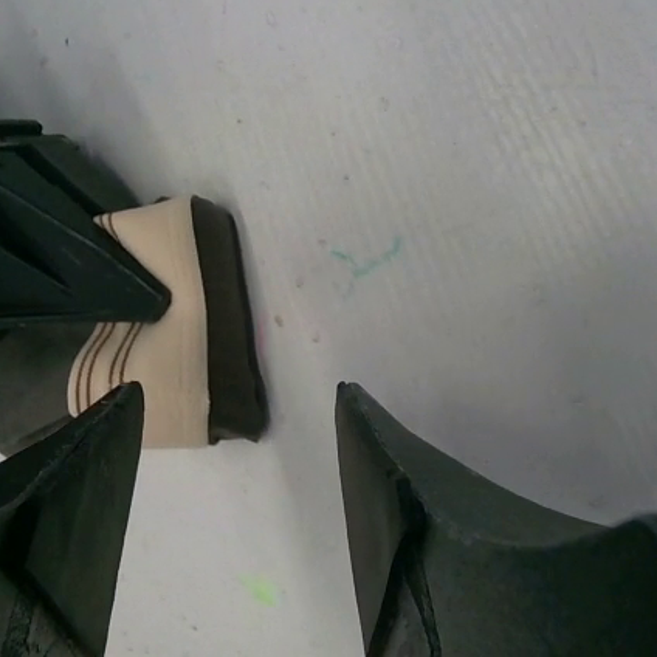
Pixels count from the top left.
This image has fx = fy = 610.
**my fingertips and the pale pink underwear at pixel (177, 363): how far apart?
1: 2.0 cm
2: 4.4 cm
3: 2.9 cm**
2

